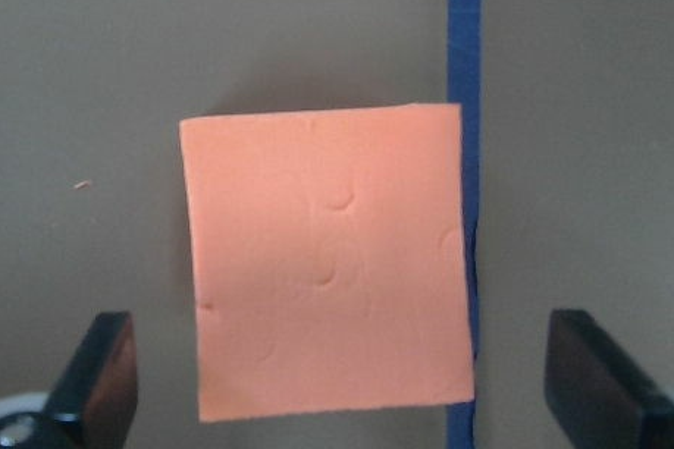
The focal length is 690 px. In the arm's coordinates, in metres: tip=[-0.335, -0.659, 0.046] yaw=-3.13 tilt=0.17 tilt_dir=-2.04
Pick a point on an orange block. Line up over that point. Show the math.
Orange block: pixel (325, 212)
Spot straight below the gripper: (338, 331)
Offset right in the picture: about -0.005 m
Offset up in the picture: about 0.030 m
Picture right, in the arm's axes = (cos(yaw), sin(yaw)) = (cos(-3.13), sin(-3.13)) = (-1.000, -0.012)
Picture up, in the arm's axes = (-sin(yaw), cos(yaw)) = (0.012, -1.000)
Move = offset right * picture right + offset up * picture up = -0.005 * (-1.000, -0.012) + 0.030 * (0.012, -1.000) = (0.005, -0.030) m
New position = tip + move = (-0.335, -0.659) + (0.005, -0.030) = (-0.330, -0.689) m
Length of the move = sqrt(0.005^2 + (-0.030)^2) = 0.030 m
Lined up already (within 0.02 m)? 0.030 >= 0.02, so no
